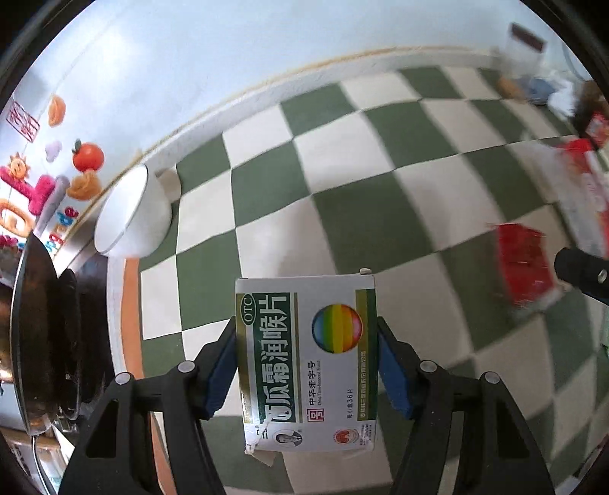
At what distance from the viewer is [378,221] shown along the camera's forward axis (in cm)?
17.6

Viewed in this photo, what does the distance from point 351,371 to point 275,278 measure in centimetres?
5.2

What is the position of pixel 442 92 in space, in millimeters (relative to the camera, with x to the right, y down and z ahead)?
(173, -212, 209)

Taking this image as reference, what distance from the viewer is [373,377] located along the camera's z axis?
0.090m

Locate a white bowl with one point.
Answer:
(131, 217)

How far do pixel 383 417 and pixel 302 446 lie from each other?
0.260 ft

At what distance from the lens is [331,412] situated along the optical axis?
0.084 metres

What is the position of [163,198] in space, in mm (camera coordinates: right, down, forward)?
(-170, -69, 234)

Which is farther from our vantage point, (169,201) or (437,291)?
(169,201)

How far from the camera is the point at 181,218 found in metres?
0.228

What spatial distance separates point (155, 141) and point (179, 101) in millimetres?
69

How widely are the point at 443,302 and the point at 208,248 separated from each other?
0.667ft

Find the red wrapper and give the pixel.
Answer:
[526,262]

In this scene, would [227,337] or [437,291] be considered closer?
[227,337]

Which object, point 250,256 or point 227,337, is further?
point 250,256

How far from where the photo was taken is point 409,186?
17.8cm

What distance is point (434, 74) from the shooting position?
0.223 metres

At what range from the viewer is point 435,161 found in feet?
0.590

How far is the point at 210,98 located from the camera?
0.231 metres

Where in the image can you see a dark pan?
[41, 335]
